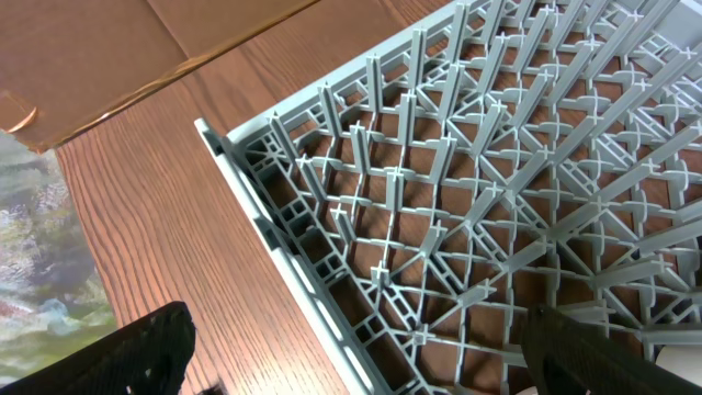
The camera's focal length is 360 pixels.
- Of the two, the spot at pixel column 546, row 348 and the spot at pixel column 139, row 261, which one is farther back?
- The spot at pixel column 139, row 261.
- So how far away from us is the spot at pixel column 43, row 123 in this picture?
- 42.4 centimetres.
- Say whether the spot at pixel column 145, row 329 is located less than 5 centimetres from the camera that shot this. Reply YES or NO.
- NO.
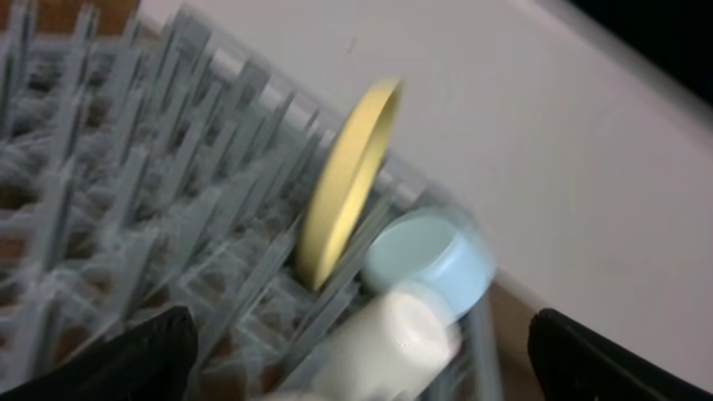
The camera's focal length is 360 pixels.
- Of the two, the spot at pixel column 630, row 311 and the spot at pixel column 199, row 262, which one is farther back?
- The spot at pixel column 630, row 311.
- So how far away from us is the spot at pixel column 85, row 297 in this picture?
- 21.9 centimetres.
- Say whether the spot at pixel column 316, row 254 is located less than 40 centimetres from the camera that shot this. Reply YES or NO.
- YES.
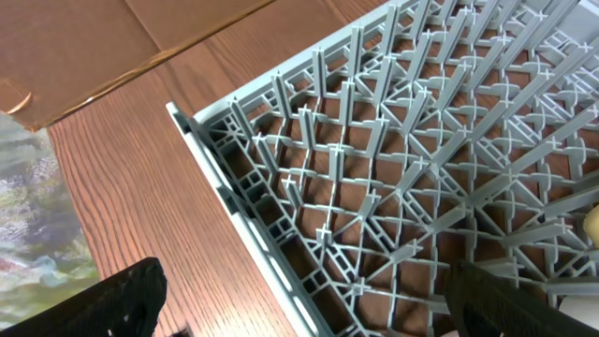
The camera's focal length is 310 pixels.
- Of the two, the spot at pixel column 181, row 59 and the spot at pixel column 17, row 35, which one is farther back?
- The spot at pixel column 181, row 59.
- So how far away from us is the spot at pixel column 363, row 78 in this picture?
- 40.5 centimetres.
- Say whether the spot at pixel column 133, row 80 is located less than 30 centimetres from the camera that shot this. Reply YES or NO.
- NO.
